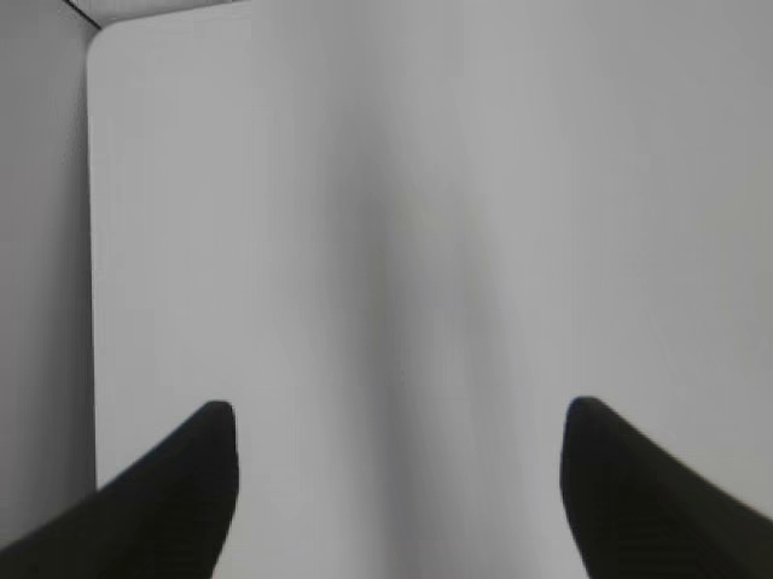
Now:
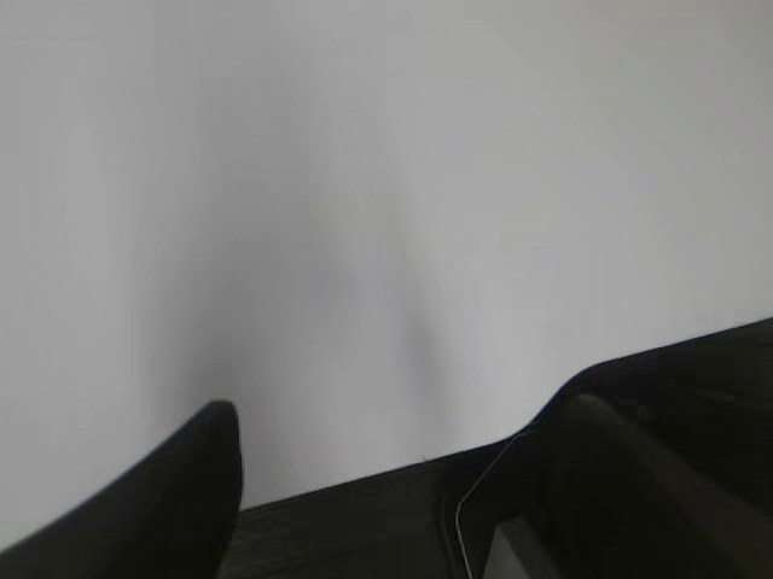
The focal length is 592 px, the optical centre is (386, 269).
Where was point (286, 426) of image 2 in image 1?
out of view
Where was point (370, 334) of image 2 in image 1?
out of view
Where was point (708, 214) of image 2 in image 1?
out of view
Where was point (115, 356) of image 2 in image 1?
out of view
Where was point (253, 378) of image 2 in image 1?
out of view
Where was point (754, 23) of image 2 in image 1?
out of view
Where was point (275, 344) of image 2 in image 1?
out of view
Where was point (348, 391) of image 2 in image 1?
out of view
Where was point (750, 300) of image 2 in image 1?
out of view
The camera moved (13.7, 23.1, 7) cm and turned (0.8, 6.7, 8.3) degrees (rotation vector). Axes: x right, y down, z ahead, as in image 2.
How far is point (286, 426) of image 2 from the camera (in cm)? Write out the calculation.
Match in image 1: out of view, so can't triangulate
Depth by eye ≈ 29.2 cm
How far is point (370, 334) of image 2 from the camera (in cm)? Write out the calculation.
Match in image 1: out of view, so can't triangulate
Depth by eye ≈ 29.6 cm
